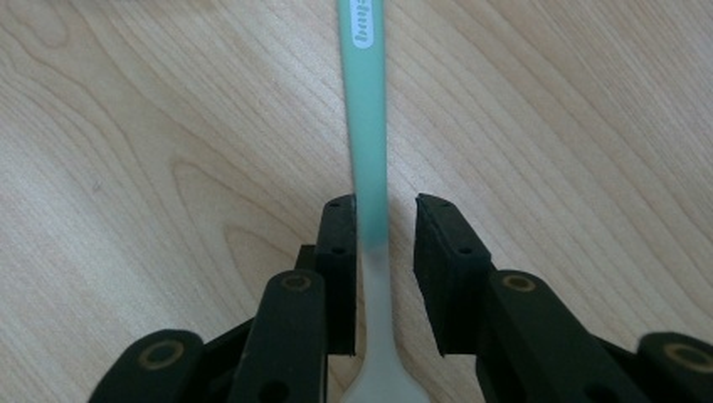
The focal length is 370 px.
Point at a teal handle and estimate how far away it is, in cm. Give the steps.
Position in the image: (367, 104)
Opposite edges: (349, 124), (386, 122)
Apparent size = sqrt((386 - 349)^2 + (124 - 122)^2) = 37 px
True size ≈ 1.3 cm
Depth = focal length * true size / apparent size = 370 * 1.3 / 37 = 13.0 cm
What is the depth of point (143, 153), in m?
0.124
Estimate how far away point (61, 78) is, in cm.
12.2
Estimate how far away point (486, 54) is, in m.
0.129
